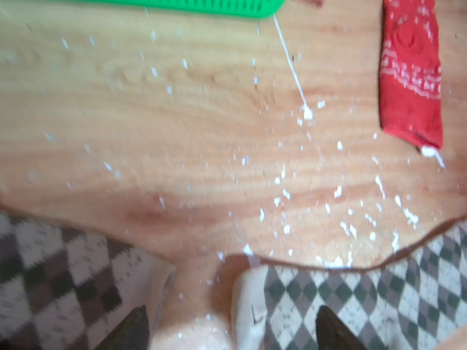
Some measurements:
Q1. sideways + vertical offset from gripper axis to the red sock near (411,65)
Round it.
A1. right: 21 cm and up: 9 cm

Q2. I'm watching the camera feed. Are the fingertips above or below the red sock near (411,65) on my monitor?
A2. below

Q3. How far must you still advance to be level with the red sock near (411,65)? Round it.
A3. 23 cm

